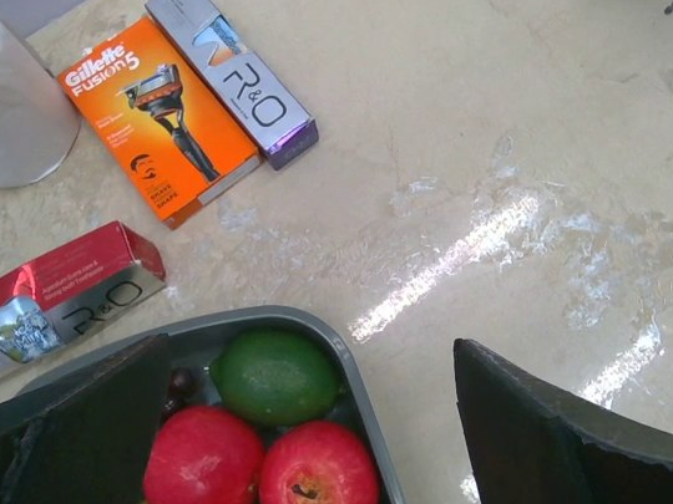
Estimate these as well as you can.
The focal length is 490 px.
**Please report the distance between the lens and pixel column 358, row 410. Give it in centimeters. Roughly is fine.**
31 centimeters

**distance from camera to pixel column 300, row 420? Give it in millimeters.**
321 millimeters

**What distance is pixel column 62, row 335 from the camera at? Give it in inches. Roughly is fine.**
15 inches

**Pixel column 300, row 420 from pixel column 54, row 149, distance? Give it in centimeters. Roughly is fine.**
32 centimeters

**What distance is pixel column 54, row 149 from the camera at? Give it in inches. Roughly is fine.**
17 inches

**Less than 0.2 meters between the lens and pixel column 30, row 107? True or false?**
False

